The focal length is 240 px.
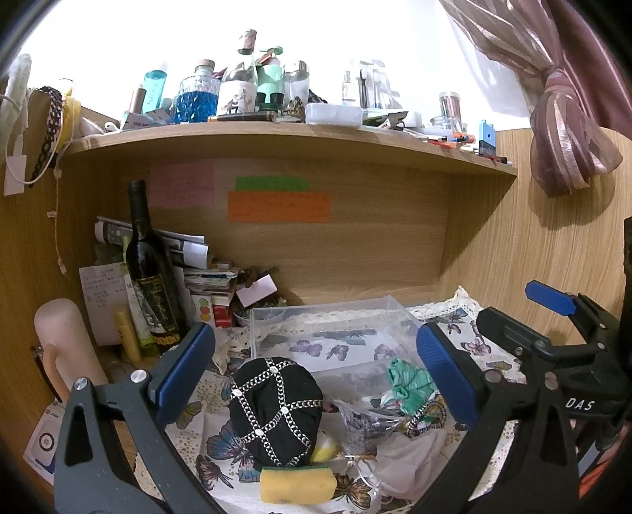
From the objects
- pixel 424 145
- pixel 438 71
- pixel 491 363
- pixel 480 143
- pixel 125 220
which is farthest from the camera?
pixel 438 71

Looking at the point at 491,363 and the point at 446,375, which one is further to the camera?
the point at 491,363

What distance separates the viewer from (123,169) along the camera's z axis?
0.369 m

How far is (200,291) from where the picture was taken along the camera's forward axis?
1.194 ft

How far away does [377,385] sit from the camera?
286 millimetres

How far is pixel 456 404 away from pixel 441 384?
0.015 m

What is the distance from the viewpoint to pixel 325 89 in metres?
0.434

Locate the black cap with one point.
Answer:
[276, 407]

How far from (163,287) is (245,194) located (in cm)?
24.5

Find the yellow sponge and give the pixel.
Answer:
(296, 484)

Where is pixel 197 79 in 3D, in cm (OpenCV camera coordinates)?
(-15.7, -23.4, 23.0)

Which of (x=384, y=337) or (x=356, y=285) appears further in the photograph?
(x=356, y=285)

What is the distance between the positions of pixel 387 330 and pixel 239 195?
1.285ft

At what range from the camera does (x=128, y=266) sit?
0.264 metres

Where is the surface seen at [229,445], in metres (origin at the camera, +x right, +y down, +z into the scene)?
(-0.097, 0.213, 0.198)

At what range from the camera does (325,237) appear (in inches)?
20.18

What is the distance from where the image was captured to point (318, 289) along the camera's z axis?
21.30 inches

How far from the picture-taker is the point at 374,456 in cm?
19.7

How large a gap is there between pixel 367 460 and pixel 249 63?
51.6 cm
